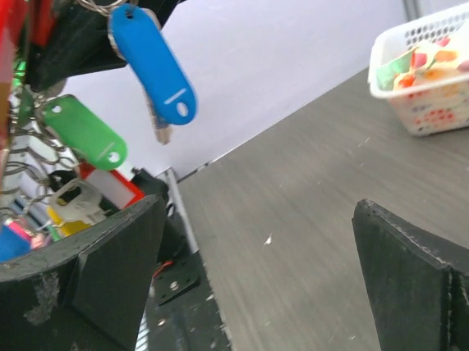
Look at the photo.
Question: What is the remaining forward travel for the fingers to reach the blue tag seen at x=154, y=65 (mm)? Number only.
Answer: 21

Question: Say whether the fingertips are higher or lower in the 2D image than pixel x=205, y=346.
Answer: Higher.

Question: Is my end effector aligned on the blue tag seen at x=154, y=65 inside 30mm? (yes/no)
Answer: No.

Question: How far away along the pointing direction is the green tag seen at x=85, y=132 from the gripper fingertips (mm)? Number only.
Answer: 40

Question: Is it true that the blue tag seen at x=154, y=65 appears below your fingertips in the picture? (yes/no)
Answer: No.

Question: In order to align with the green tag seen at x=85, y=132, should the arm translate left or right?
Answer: left

